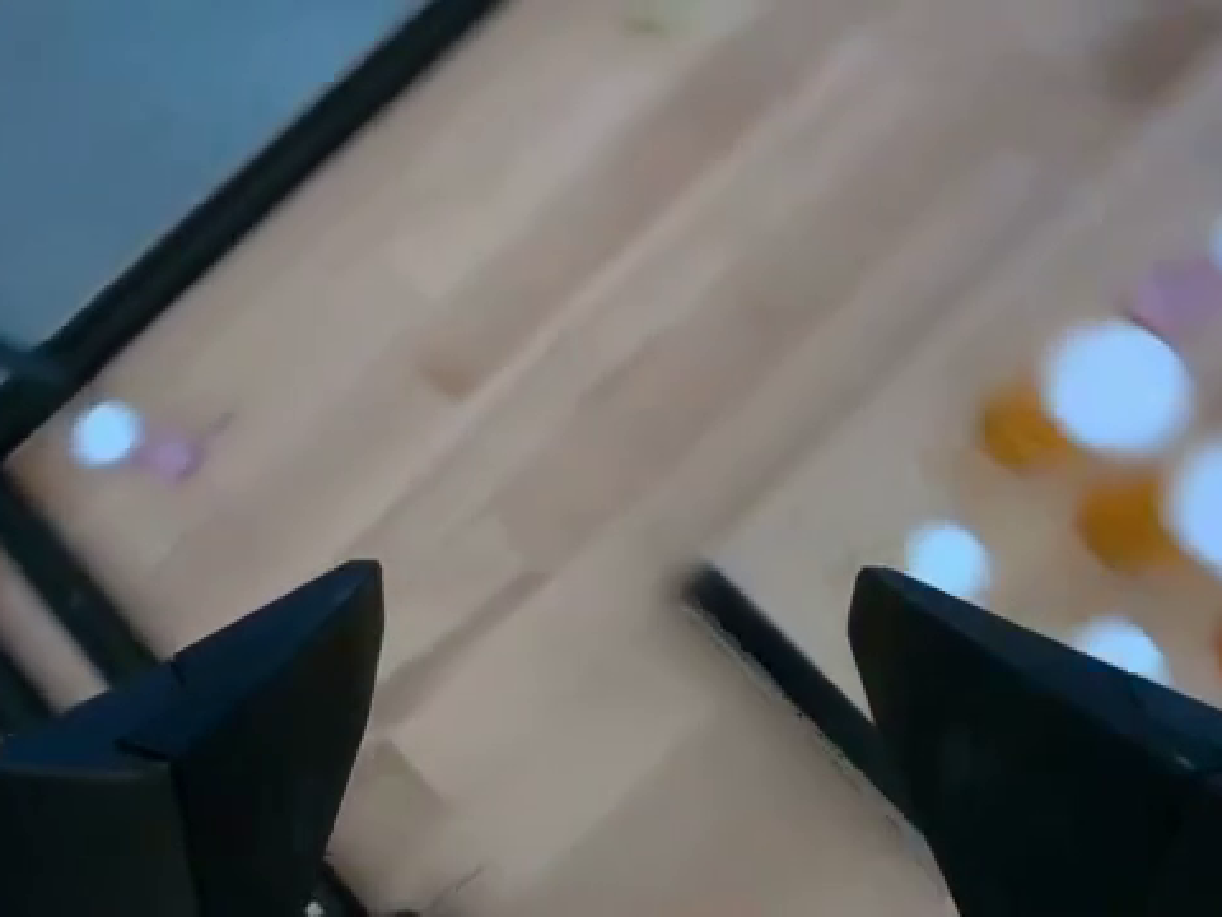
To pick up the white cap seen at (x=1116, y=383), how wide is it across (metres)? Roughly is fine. 0.05
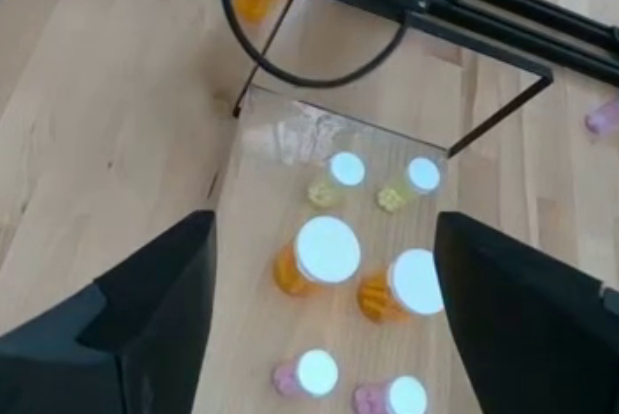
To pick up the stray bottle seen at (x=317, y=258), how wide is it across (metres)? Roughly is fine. 0.04
